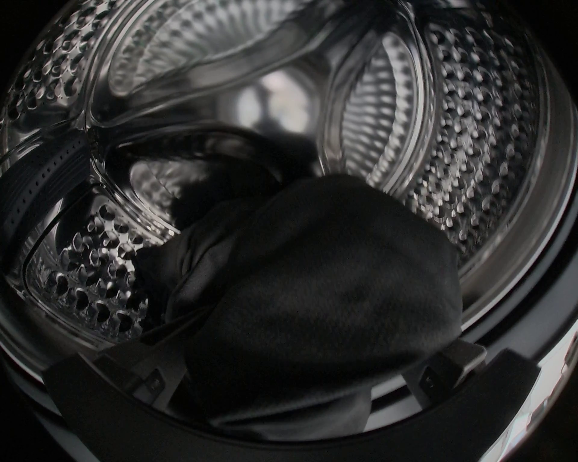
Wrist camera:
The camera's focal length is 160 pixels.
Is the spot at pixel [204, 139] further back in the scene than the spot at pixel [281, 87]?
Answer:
yes
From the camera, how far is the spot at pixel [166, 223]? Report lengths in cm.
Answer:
Depth: 21.0cm.
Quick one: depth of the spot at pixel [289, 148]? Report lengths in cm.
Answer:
The spot at pixel [289, 148] sits about 15.4cm away.
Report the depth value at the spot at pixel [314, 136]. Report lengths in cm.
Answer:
Maybe 14.7cm.
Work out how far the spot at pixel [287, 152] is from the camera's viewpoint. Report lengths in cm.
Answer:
I'd say 15.7cm.
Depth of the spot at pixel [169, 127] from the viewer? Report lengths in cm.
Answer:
That's 11.7cm.
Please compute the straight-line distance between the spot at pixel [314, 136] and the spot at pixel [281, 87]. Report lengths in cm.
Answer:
Roughly 5.9cm in a straight line.
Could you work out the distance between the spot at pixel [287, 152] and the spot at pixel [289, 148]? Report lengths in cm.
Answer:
It comes to 0.5cm.
